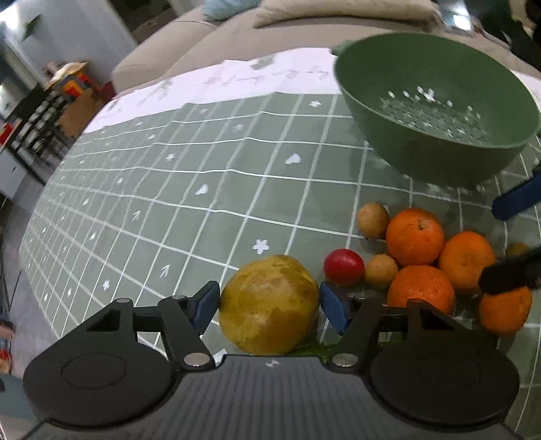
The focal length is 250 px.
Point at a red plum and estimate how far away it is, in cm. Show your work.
Position in the image: (344, 266)
Endpoints: (323, 267), (365, 267)
Apparent size = 365 − 323 = 42 px
Physical size ≈ 2.9 cm
Distance = focal length × physical size ÷ apparent size = 250 × 2.9 ÷ 42 = 17.3 cm
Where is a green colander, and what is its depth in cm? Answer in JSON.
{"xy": [436, 112], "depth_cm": 22.4}
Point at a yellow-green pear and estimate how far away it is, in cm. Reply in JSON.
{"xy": [269, 305], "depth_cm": 12.6}
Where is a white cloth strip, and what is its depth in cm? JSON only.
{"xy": [237, 81], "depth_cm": 38.2}
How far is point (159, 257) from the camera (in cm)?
24.6
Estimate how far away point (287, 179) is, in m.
0.240
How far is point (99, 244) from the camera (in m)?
0.298
